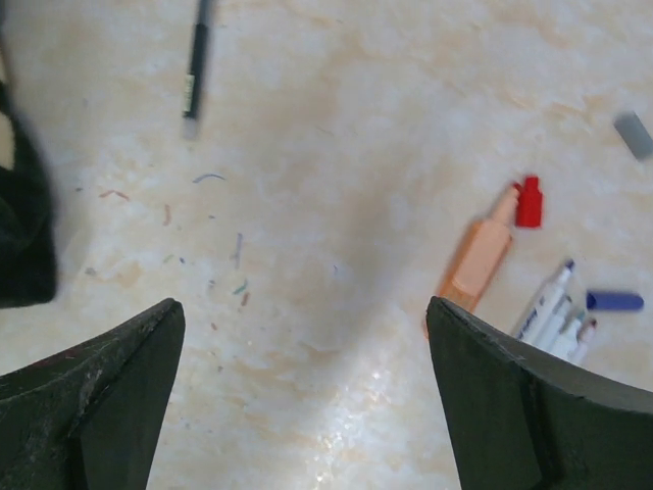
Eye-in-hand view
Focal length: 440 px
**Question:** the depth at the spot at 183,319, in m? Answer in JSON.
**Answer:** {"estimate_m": 0.147}

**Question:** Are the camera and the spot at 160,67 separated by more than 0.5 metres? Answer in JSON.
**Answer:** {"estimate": false}

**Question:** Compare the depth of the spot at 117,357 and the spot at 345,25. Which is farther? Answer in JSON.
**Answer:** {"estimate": "spot at 345,25"}

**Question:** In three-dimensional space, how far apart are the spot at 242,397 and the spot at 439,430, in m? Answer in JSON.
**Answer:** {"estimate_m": 0.130}

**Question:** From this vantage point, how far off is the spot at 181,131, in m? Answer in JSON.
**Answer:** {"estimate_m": 0.303}

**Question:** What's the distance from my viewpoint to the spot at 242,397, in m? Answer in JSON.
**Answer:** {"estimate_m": 0.288}

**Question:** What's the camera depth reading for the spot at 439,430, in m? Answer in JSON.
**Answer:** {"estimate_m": 0.284}

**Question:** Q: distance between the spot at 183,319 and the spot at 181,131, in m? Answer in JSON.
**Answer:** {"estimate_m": 0.194}

